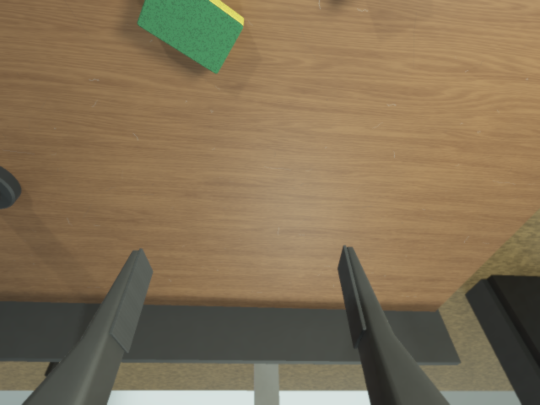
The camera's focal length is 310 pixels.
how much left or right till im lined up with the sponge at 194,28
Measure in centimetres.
6.0 centimetres to the left
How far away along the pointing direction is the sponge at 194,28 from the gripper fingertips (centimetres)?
around 26.2 centimetres
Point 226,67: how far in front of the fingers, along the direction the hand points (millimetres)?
around 293 millimetres
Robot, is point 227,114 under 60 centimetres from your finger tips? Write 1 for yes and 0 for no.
1
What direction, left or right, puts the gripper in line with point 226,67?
left
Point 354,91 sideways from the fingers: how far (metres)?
0.119 metres to the right
